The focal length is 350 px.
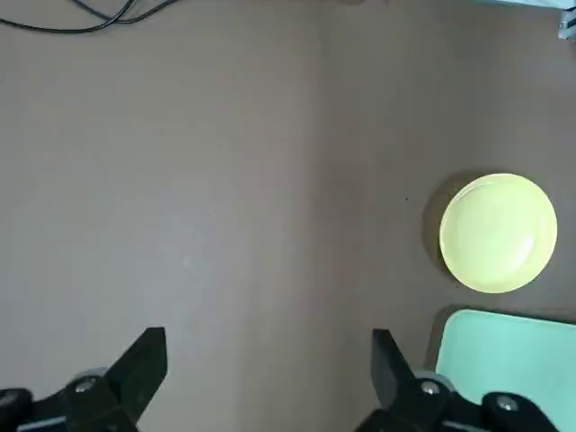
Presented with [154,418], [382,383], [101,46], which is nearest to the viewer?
[382,383]

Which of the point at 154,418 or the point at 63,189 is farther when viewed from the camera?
the point at 154,418

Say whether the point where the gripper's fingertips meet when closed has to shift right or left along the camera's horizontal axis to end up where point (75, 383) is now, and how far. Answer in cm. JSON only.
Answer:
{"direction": "left", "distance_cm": 5.1}

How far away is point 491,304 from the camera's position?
1.834 feet

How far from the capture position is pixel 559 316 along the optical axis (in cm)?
56.6

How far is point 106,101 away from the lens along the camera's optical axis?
50.3 cm

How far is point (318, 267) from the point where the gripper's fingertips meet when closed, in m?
0.388

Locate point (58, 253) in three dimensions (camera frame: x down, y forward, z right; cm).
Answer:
(4.9, 52.1, -34.7)

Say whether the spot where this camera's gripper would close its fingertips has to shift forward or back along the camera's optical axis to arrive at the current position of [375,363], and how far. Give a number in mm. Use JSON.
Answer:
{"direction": "back", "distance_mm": 25}

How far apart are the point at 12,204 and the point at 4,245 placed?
62 mm

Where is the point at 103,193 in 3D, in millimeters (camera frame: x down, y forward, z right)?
(-42, 515, -277)

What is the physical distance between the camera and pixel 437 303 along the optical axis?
555 millimetres

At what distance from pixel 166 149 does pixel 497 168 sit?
0.505 meters

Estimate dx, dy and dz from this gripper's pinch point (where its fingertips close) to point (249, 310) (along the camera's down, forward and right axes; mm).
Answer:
(89, 386, -54)

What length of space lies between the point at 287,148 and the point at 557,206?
43.7cm

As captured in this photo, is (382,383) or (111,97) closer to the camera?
(382,383)

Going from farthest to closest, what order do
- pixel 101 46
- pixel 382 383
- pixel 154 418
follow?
1. pixel 154 418
2. pixel 101 46
3. pixel 382 383

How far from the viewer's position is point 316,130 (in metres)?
0.519

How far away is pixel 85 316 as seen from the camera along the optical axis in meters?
0.532

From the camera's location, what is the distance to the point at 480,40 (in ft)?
1.695

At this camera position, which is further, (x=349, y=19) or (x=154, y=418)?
(x=154, y=418)

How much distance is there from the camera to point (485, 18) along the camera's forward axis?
51.4 centimetres

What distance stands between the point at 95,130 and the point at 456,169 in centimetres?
54.3

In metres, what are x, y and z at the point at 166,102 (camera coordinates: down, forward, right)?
(-0.173, 0.506, -0.179)

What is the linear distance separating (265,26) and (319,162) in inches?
8.32

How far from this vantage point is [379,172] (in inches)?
20.86

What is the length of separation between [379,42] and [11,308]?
682 millimetres
